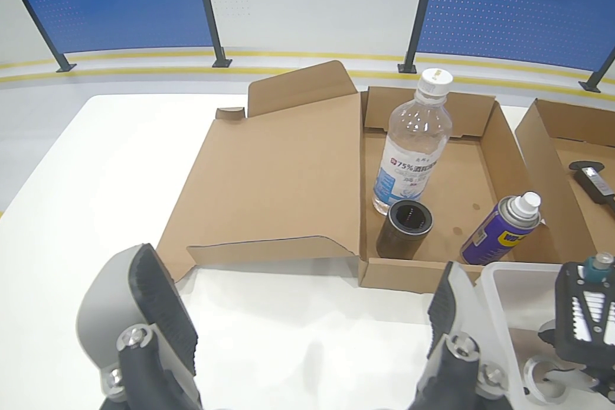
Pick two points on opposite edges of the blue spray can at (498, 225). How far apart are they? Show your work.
Physical size ≈ 4.3 cm
Edges: (488, 214), (516, 244)
Apparent size = √((516 - 488)² + (244 - 214)²) = 41 px
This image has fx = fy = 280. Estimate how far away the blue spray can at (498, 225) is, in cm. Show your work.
Distance = focal length × physical size / apparent size = 280 × 4.3 / 41 = 29.4 cm
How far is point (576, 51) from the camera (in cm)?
184.3
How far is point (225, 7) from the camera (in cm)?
196.6
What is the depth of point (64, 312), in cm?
34.4
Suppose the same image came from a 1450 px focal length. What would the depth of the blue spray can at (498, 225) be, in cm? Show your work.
Distance = focal length × physical size / apparent size = 1450 × 4.3 / 41 = 152.1 cm
